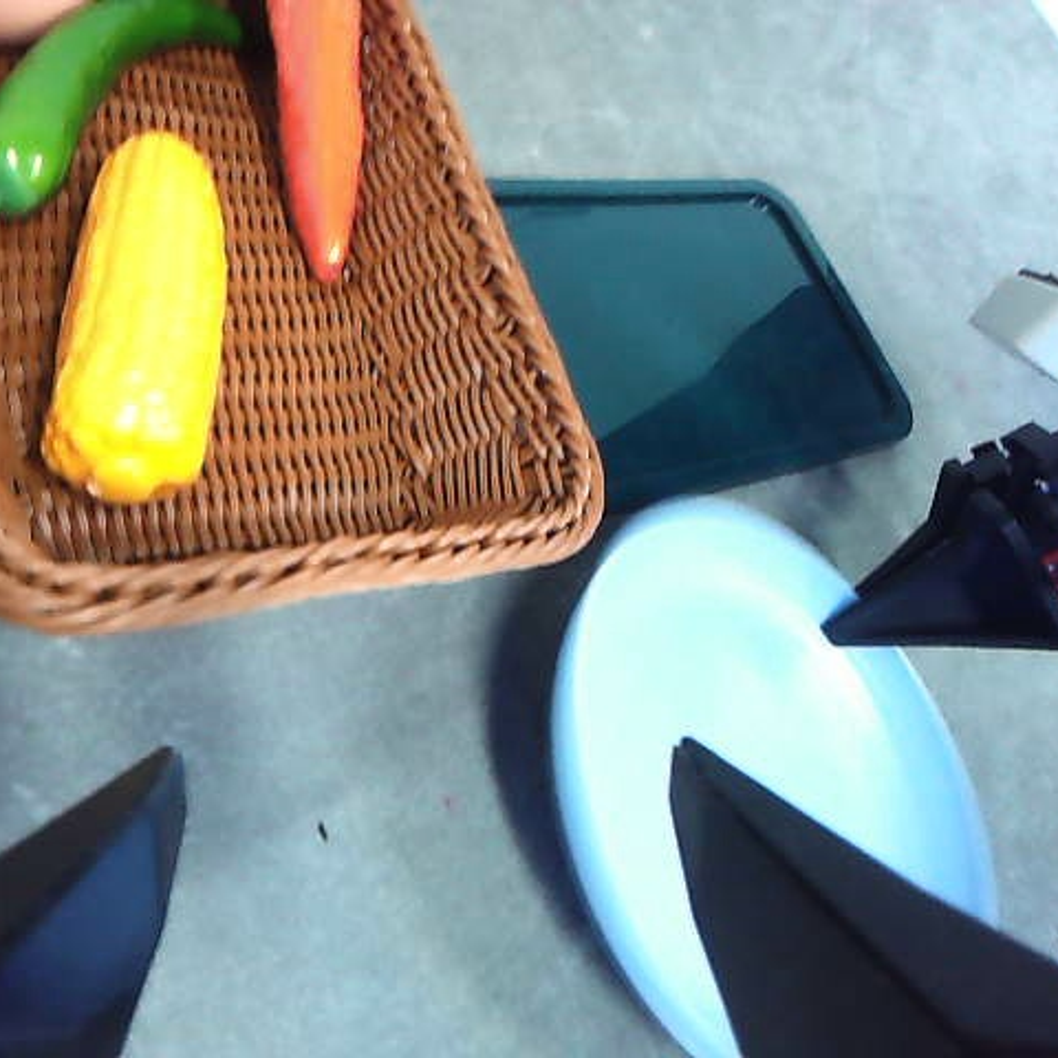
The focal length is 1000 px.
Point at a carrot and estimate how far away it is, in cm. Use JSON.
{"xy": [320, 113], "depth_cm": 37.0}
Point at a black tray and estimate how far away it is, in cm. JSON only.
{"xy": [679, 309], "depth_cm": 48.2}
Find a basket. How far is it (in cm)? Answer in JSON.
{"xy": [481, 422], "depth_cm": 34.2}
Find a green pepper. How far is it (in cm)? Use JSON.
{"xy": [65, 100], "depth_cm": 32.9}
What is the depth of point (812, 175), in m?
0.600
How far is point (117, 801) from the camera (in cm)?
10.4
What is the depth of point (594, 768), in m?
0.343
